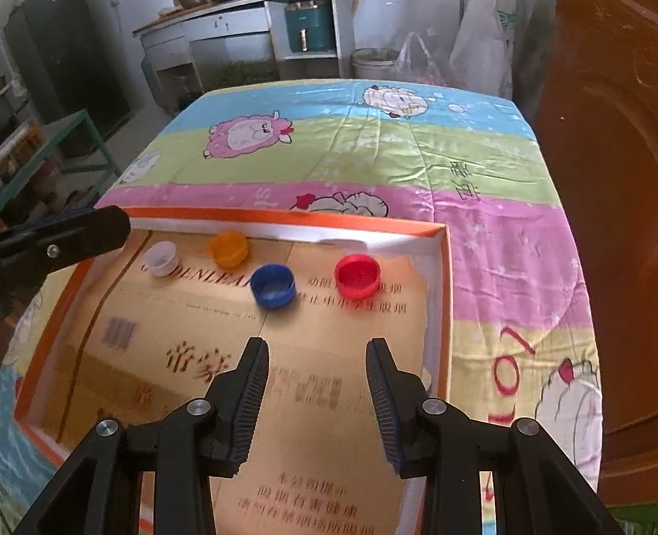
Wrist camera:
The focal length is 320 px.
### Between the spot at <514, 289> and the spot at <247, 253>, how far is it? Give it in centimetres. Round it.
20cm.

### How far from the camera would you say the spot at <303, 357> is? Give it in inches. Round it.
7in.

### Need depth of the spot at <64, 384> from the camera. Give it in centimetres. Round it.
18cm.

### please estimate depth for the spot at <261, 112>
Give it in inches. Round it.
16in.

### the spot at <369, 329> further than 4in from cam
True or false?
True.

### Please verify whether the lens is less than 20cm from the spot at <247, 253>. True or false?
False.

